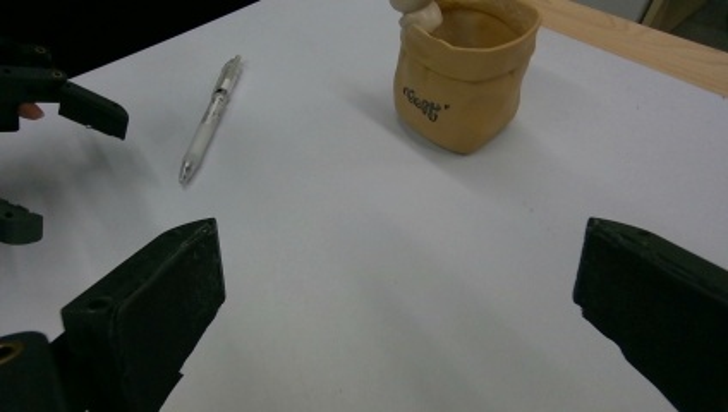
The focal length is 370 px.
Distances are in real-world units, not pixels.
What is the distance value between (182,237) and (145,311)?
0.065ft

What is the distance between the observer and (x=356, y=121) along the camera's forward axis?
28.2cm

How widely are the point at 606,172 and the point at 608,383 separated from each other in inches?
5.06

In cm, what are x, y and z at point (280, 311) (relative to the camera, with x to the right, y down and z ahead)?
(-4.3, 5.5, 19.7)

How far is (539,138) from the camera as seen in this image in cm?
25.3

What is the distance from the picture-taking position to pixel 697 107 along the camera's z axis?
25.6 cm

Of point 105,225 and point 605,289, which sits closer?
point 605,289

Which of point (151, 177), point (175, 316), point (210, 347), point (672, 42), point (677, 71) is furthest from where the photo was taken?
point (672, 42)

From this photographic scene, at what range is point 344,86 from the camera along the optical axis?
1.011ft

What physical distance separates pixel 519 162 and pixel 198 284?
21.8 cm

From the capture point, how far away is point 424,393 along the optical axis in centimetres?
16.7

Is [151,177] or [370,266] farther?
[151,177]

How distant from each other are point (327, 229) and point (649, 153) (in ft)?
0.693

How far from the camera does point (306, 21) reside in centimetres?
38.0

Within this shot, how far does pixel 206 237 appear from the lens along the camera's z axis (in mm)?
84

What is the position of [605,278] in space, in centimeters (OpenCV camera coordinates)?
(5.3, 1.6, 8.1)

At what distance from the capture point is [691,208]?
8.28 inches

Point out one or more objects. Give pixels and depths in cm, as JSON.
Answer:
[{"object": "tan pouch", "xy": [464, 72], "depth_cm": 20.2}]
